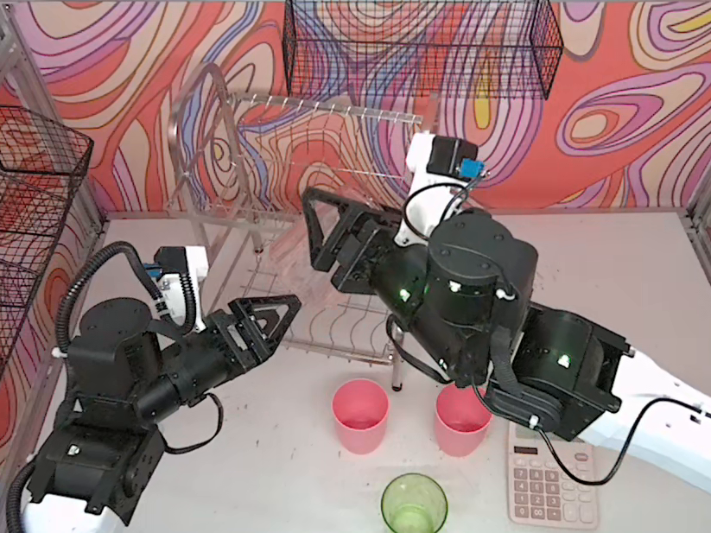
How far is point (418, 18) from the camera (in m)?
0.99
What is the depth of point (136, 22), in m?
0.98
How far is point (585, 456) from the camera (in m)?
0.90
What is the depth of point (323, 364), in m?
0.97
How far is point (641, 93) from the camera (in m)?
1.08
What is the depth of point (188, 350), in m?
0.60
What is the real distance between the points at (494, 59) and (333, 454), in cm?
68.4
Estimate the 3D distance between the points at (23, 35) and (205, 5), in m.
0.29
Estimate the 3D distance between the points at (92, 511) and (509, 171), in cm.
96.3
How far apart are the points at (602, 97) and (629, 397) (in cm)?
79.6
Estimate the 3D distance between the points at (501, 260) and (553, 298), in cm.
77.8
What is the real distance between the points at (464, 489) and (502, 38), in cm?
71.2
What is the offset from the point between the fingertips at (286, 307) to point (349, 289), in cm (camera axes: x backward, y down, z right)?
17.8, -2.4, 7.5
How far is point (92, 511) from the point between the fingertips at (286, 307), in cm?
28.3
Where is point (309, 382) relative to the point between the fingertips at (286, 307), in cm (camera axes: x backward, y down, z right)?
-28.6, 12.9, -0.2
